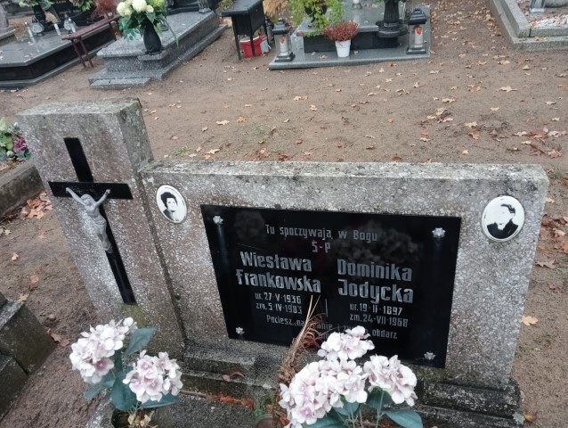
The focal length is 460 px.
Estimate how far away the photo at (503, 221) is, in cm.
100.2
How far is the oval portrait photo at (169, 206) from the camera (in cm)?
123.6
